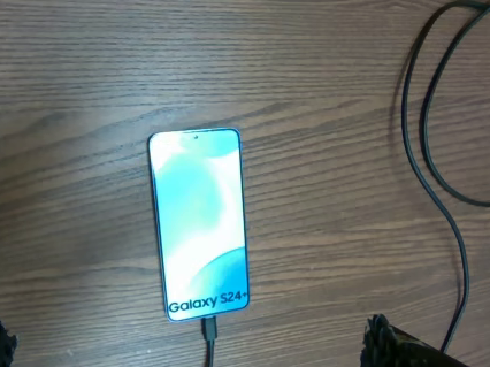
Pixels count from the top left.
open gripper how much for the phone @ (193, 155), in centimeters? About 7.4cm
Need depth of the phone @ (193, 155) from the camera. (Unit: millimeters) About 300mm
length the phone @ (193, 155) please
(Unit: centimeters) About 15.7cm
